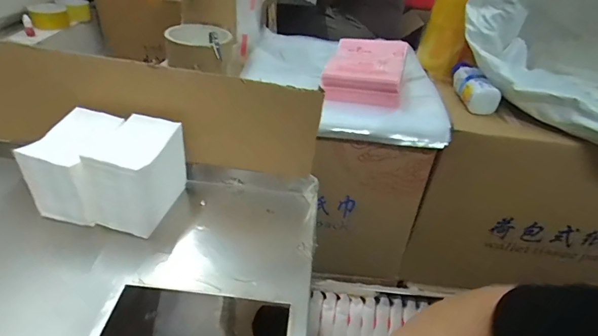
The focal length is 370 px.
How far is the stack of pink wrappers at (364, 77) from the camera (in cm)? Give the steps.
Edge pixels: (322, 73), (403, 73)
Actual size ≈ 14.7 cm
Apparent size = 403 - 322 = 81 px
Distance = focal length * actual size / apparent size = 370 * 14.7 / 81 = 67.1 cm
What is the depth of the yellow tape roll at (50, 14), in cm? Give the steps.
Edge pixels: (29, 17), (68, 15)
Actual size ≈ 11.2 cm
Apparent size = sqrt((68 - 29)^2 + (17 - 15)^2) = 39 px
Distance = focal length * actual size / apparent size = 370 * 11.2 / 39 = 106.3 cm
